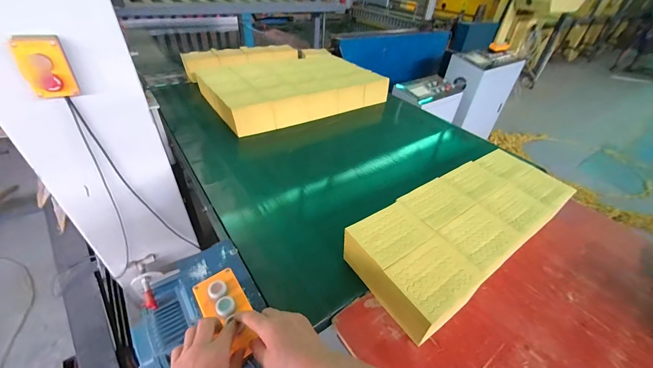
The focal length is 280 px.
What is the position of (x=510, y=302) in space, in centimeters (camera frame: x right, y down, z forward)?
(40.3, 26.0, 60.3)

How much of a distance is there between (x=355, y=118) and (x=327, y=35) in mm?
822

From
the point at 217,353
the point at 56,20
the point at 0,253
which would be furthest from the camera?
the point at 0,253

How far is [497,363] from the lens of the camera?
509 mm

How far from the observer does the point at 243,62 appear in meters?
1.369

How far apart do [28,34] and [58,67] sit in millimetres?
91

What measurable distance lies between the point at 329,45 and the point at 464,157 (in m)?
1.218

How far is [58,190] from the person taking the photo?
743 mm

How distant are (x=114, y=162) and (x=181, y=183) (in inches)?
13.79

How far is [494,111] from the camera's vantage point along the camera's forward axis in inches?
92.68

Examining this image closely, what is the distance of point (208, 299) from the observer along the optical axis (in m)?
0.472

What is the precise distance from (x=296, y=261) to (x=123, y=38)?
67.8 centimetres

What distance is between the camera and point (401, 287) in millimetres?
490

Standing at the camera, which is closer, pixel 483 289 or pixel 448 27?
pixel 483 289

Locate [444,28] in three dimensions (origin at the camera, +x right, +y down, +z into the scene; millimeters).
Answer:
(1010, -1331, 2358)

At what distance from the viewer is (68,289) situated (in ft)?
3.088

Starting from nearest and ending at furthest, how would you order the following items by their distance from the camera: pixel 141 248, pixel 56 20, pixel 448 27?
pixel 56 20 → pixel 141 248 → pixel 448 27

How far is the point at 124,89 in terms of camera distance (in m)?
0.712

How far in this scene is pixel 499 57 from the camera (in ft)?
6.864

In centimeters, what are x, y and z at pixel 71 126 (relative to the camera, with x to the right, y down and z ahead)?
(-62.5, -14.0, 67.5)

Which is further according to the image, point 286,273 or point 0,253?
point 0,253

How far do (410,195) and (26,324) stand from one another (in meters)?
1.754
